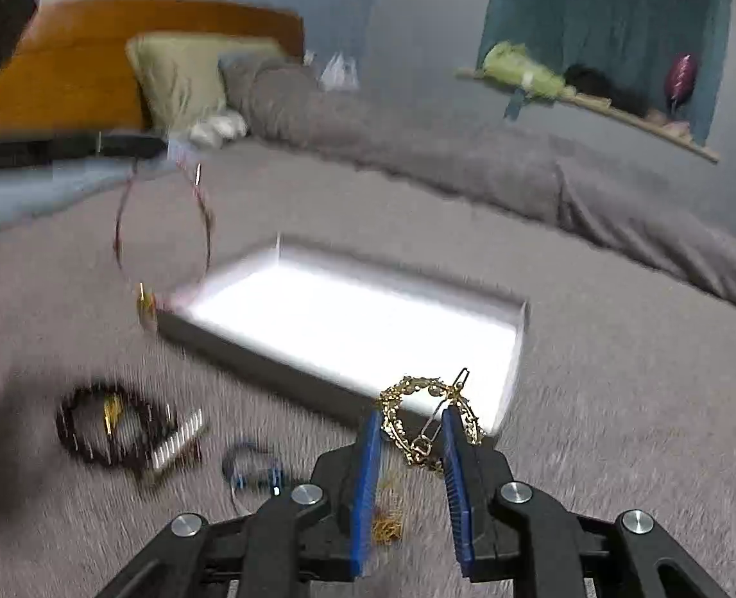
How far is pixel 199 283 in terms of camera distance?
357 mm

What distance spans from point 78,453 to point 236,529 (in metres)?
0.194

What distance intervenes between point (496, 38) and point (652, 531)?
258.7 cm

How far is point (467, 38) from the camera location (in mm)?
1928

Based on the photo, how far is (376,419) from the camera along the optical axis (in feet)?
0.368

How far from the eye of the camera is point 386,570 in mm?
160

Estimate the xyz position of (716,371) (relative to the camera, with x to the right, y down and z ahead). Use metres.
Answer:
(0.414, 0.080, 0.330)

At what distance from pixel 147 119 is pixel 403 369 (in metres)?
1.329

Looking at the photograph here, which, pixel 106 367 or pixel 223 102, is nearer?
pixel 106 367

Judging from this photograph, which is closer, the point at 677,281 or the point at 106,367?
the point at 106,367

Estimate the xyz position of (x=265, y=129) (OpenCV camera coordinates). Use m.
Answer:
(-0.310, -0.501, 1.068)

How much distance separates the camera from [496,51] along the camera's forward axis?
6.347 feet

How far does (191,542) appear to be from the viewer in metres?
0.061

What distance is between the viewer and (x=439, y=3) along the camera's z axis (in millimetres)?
1893

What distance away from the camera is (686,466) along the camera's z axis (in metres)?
0.212

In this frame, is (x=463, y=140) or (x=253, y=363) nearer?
(x=253, y=363)

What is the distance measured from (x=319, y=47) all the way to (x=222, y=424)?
222.0 centimetres

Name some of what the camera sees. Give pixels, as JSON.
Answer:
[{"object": "dark bead bracelet", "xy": [104, 428]}, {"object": "gold chain ornament", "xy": [412, 409]}]
